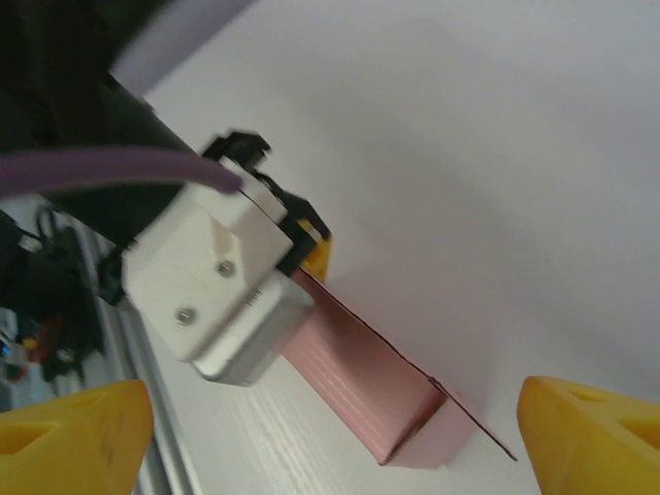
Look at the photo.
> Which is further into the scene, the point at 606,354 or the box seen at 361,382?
point at 606,354
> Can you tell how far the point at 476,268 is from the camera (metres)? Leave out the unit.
0.292
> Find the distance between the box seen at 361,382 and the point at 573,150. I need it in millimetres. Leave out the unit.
255
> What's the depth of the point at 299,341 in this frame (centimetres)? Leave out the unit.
18.8
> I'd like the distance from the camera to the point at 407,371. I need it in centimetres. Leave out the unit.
16.1
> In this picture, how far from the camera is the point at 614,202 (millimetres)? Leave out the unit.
276
